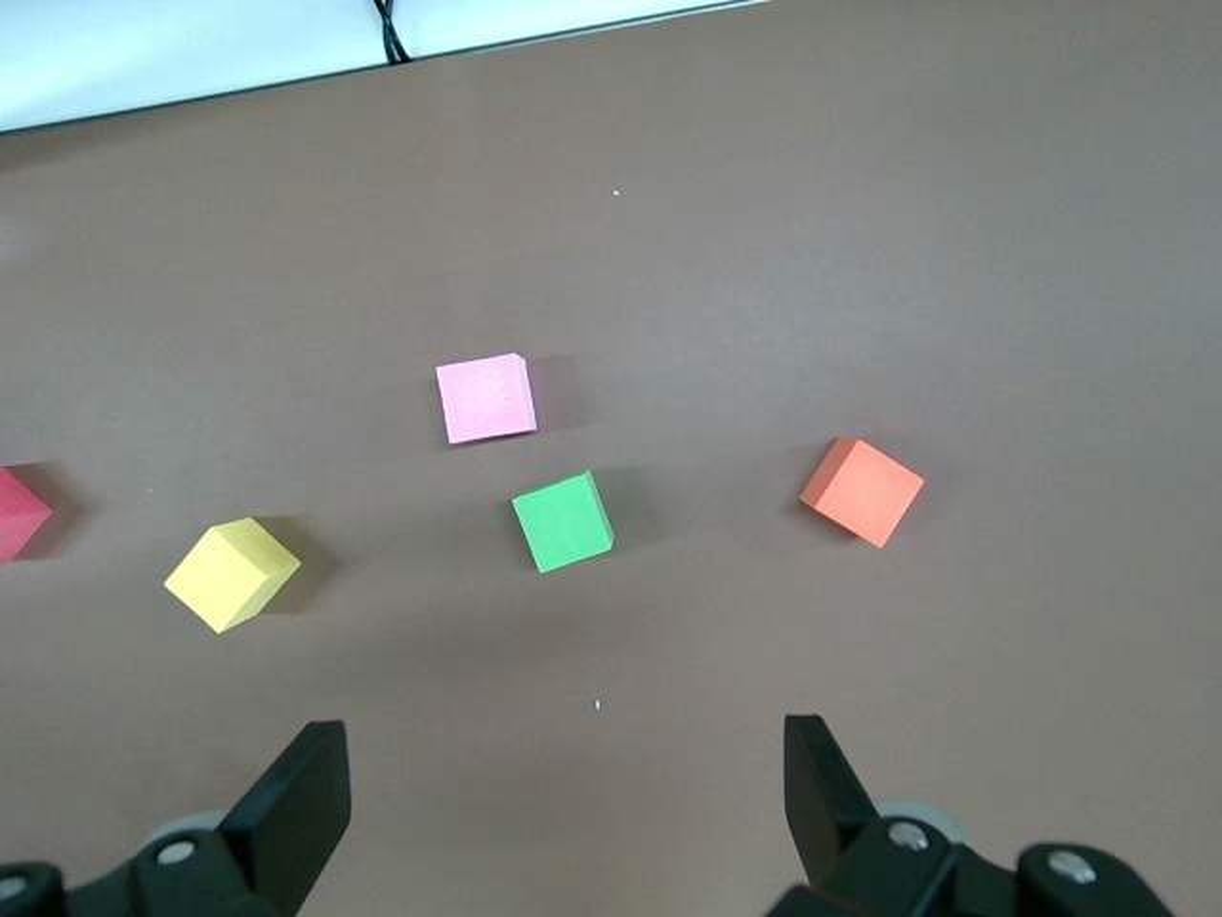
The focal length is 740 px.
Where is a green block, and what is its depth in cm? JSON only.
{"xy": [566, 526], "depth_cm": 56.9}
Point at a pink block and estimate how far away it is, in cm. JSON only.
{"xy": [485, 392], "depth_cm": 56.4}
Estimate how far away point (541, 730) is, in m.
0.638
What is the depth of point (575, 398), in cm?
62.0
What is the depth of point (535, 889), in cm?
64.6
